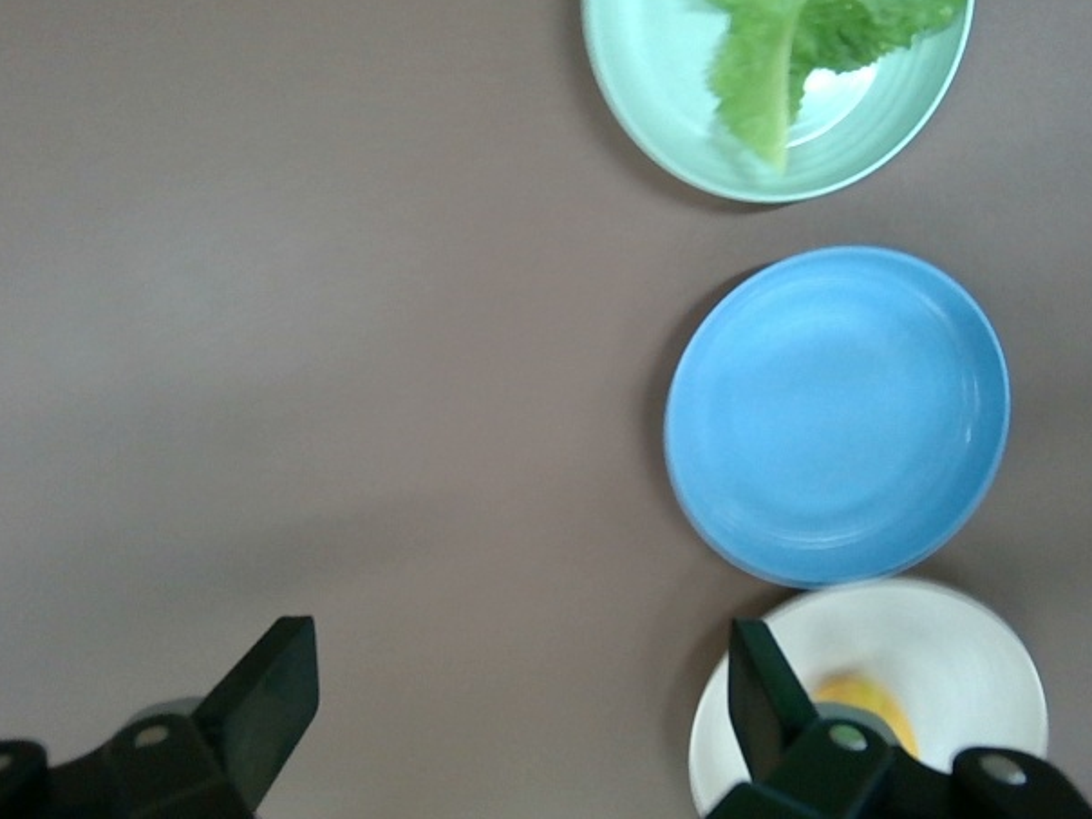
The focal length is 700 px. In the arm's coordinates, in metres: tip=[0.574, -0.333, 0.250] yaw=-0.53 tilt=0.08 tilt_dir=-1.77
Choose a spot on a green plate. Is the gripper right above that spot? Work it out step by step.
Green plate: pixel (655, 31)
Spot straight below the gripper: (537, 427)
Error right in the picture ≈ 0.067 m
Error up in the picture ≈ 0.216 m
Picture right, in the arm's axes = (cos(yaw), sin(yaw)) = (cos(-0.53), sin(-0.53)) = (0.863, -0.506)
Picture up, in the arm's axes = (-sin(yaw), cos(yaw)) = (0.506, 0.863)
Move = error right · picture right + error up · picture up = 0.067 · (0.863, -0.506) + 0.216 · (0.506, 0.863) = (0.167, 0.153) m
New position = tip + move = (0.574, -0.333) + (0.167, 0.153) = (0.741, -0.180) m
Distance to move = √(0.167² + 0.153²) = 0.226 m
Lined up (within 0.02 m)? 0.226 ≥ 0.02, so no
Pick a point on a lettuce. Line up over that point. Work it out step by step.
Lettuce: pixel (807, 9)
Spot straight below the gripper: (537, 427)
Error right in the picture ≈ 0.145 m
Error up in the picture ≈ 0.223 m
Picture right, in the arm's axes = (cos(yaw), sin(yaw)) = (cos(-0.53), sin(-0.53)) = (0.863, -0.506)
Picture up, in the arm's axes = (-sin(yaw), cos(yaw)) = (0.506, 0.863)
Move = error right · picture right + error up · picture up = 0.145 · (0.863, -0.506) + 0.223 · (0.506, 0.863) = (0.238, 0.119) m
New position = tip + move = (0.574, -0.333) + (0.238, 0.119) = (0.812, -0.214) m
Distance to move = √(0.238² + 0.119²) = 0.266 m
Lined up already (within 0.02 m)? 0.266 ≥ 0.02, so no
